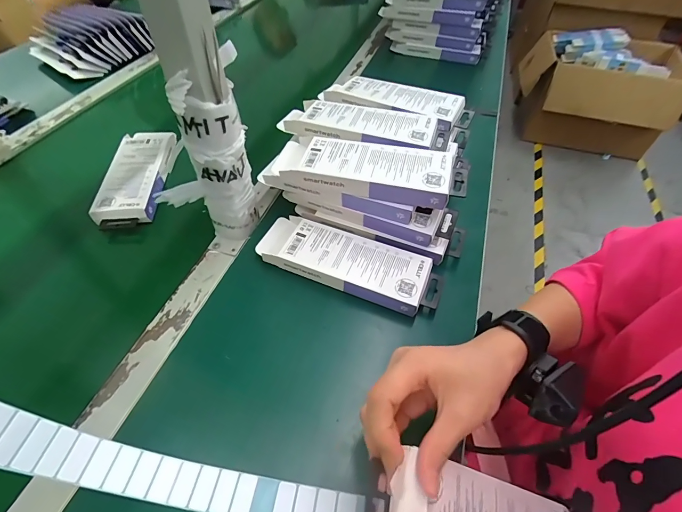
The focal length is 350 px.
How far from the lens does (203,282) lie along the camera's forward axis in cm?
41.8

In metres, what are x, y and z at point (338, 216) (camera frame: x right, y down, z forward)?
(-0.003, -0.051, 0.451)

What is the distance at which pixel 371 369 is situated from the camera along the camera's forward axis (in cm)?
35.4

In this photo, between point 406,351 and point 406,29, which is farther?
point 406,29

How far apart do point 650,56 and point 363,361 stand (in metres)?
2.115

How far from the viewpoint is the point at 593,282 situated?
1.109 feet

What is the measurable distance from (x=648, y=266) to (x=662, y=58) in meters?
2.097

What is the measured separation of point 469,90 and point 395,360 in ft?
2.953

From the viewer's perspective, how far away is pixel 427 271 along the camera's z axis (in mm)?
406

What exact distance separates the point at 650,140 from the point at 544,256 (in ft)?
2.777

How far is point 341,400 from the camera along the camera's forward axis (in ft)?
1.119

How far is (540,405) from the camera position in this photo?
26.7 cm

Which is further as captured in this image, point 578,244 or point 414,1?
point 578,244

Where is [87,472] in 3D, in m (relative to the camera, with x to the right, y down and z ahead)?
(-0.192, 0.164, 0.264)

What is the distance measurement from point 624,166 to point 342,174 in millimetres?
1924

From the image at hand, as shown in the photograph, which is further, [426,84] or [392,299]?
[426,84]

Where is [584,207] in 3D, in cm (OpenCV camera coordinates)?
(109.5, -21.9, 157.3)

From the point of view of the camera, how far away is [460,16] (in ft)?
2.452

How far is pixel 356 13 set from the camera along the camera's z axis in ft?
4.254

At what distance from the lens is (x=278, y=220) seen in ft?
1.532

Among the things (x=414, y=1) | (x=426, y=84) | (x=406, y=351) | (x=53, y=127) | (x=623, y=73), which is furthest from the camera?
(x=623, y=73)

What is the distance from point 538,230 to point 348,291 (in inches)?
54.25

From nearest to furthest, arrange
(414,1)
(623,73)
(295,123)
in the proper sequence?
(295,123) < (414,1) < (623,73)
